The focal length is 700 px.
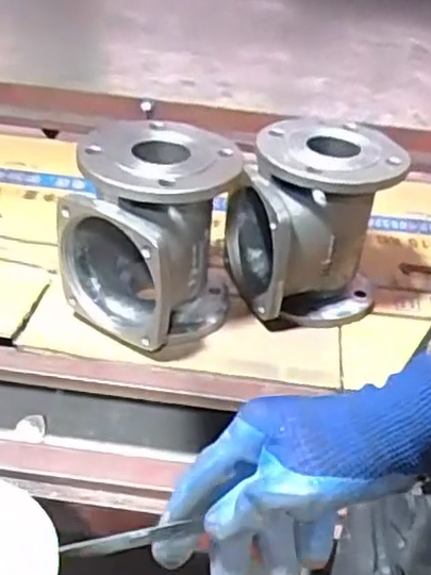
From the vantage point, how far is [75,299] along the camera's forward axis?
2.781 ft

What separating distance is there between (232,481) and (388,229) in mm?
834

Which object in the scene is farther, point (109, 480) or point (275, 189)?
point (275, 189)

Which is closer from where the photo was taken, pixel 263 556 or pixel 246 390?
pixel 263 556

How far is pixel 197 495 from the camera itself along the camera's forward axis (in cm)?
36.0

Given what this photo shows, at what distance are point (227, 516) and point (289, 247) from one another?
498 millimetres

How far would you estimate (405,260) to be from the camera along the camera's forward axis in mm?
1070

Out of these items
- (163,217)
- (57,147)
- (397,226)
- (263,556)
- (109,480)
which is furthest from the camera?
(57,147)

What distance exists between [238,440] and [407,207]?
40.95 inches

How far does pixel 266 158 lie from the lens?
0.833 m

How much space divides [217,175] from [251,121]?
2.294ft

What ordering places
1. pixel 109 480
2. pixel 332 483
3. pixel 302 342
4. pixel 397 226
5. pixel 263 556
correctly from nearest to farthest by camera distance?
pixel 332 483, pixel 263 556, pixel 109 480, pixel 302 342, pixel 397 226

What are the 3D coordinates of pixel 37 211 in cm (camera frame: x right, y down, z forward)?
(-26.5, -10.9, 109.0)

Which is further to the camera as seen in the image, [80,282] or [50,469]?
[80,282]

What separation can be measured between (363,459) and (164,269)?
46.1 cm

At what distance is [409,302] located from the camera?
0.959 meters

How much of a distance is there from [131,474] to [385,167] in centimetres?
45.2

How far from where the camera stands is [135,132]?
837mm

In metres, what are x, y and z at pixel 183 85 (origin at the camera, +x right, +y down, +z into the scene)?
(-0.090, -0.573, 2.169)

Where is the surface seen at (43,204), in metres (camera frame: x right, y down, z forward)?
(-0.258, -0.119, 1.099)

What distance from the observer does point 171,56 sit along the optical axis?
2225 millimetres

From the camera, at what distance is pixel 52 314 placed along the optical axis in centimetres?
91.4

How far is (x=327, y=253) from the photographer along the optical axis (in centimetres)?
85.6
